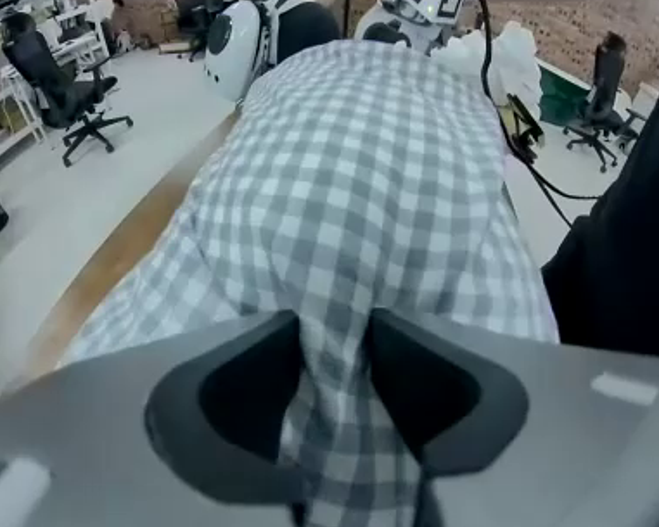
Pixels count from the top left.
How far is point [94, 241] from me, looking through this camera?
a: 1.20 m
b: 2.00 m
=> a
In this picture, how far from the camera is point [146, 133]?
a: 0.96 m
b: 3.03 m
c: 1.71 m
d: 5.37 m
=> c
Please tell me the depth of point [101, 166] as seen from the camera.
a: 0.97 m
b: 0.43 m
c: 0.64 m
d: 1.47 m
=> d
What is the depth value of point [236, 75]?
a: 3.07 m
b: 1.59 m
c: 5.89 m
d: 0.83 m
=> d
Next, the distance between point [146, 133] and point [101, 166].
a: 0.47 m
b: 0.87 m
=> a
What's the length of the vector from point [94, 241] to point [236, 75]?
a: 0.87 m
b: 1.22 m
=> b
